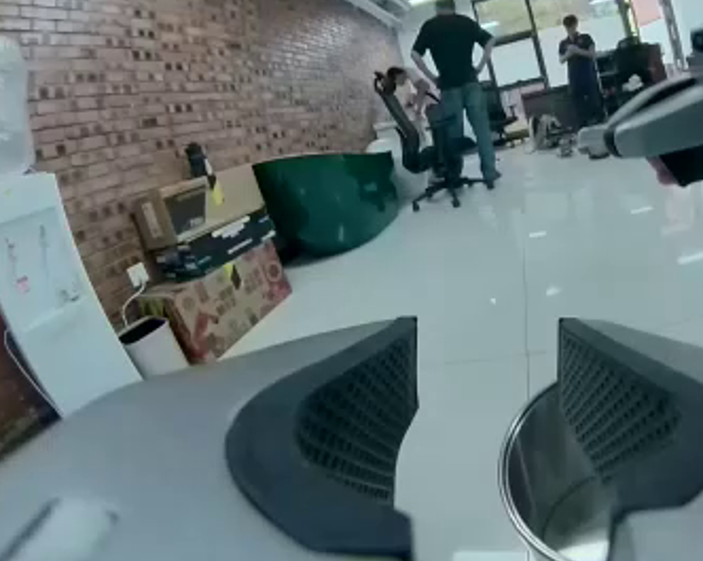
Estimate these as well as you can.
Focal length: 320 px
Which is the more distant of pixel 585,356 and pixel 301,276?

pixel 301,276

Does pixel 545,15 appear deeper in the image than pixel 441,45?

yes

How much deeper does pixel 346,47 sit in the image than pixel 255,280?

Roughly 1.53m.

What depth does the camera see pixel 229,32 at?

1.95m, roughly.

Can you measure pixel 545,15 to pixel 255,280?

5.45m or so.

